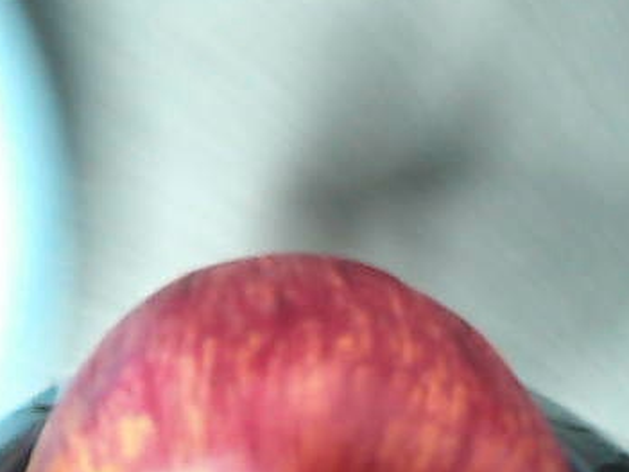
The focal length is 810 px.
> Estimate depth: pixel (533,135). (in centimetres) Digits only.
17.1
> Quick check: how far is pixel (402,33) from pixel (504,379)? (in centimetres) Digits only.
10.8
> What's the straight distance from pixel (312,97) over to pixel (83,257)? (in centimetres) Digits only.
6.5
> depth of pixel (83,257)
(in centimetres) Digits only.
18.6
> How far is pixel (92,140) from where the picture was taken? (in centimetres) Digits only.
18.3
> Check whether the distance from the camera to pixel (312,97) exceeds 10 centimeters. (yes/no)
yes
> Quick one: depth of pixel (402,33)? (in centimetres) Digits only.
17.2
